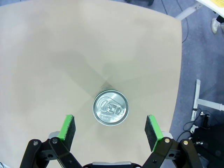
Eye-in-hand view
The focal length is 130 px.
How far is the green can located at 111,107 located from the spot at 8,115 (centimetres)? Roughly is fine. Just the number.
35
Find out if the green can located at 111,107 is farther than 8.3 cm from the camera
Yes.
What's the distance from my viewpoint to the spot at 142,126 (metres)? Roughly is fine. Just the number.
0.35
